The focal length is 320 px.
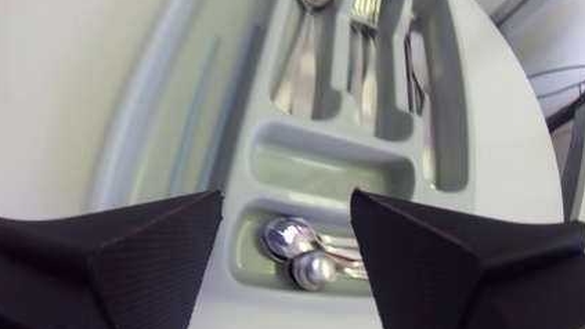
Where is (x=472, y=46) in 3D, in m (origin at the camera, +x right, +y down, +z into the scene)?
(0.265, -0.163, 0.382)

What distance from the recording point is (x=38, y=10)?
21.4cm

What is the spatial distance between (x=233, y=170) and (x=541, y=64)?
1.12 meters

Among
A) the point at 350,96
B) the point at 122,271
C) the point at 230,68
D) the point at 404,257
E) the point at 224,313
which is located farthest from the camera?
the point at 230,68

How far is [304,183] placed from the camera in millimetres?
234

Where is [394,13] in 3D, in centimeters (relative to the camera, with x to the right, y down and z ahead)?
(11.1, -15.9, 29.6)

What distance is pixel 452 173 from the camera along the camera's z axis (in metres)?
0.26

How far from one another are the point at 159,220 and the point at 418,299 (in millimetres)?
66

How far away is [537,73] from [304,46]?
889mm

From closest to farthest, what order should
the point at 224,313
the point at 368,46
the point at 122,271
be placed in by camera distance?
the point at 122,271
the point at 224,313
the point at 368,46

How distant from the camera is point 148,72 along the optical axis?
0.19 meters

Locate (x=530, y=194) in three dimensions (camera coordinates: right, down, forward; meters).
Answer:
(0.313, 0.053, 0.330)

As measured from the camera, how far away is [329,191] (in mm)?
238

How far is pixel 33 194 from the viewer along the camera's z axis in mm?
179

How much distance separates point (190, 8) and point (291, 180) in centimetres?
17.1

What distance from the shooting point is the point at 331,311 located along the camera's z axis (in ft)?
0.73

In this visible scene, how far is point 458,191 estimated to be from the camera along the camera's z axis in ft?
0.78

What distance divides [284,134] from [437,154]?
16.2cm

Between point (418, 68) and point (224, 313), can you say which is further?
point (418, 68)

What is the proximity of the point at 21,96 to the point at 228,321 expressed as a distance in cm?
24.9

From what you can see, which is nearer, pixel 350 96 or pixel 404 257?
pixel 404 257

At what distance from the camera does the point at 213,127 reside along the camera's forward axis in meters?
0.24

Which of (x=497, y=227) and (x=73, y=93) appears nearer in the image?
(x=497, y=227)
